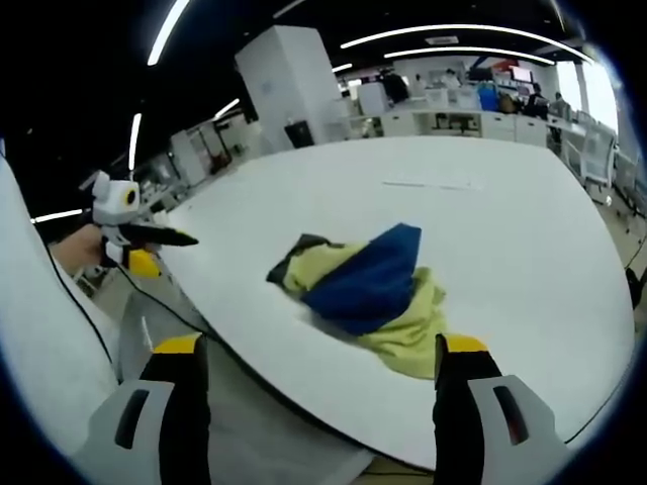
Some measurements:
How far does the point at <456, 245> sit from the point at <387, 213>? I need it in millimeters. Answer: Roughly 185 mm in a straight line.
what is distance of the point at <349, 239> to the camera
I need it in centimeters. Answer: Approximately 44.5 cm.
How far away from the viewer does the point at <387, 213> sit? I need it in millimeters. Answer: Roughly 477 mm.
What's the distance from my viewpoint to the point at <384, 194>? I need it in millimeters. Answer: Depth: 555 mm.
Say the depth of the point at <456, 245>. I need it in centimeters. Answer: Approximately 33.1 cm.
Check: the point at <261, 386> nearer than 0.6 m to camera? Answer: yes
